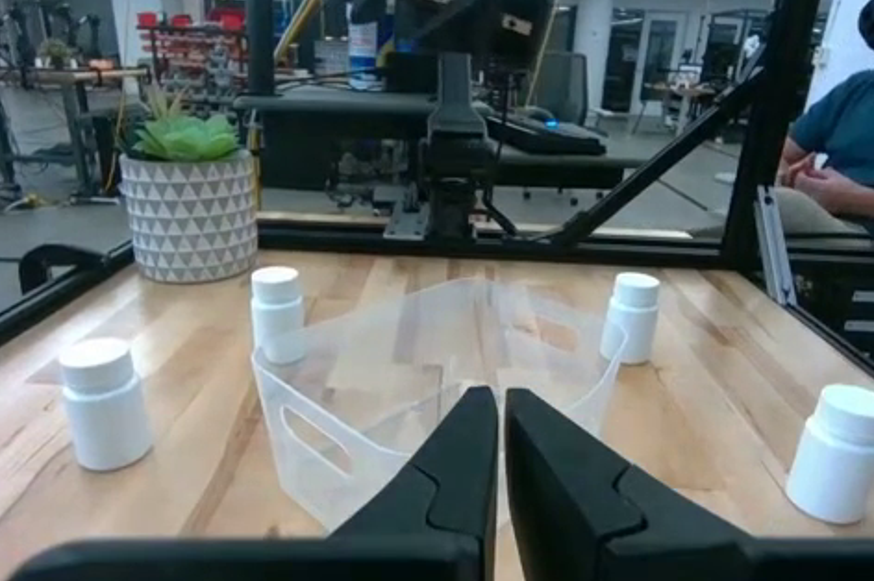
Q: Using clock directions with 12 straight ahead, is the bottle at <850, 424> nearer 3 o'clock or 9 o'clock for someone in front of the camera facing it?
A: 9 o'clock
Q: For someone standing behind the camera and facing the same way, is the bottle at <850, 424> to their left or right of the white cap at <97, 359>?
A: right
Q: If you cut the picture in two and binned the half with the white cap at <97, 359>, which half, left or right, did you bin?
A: left
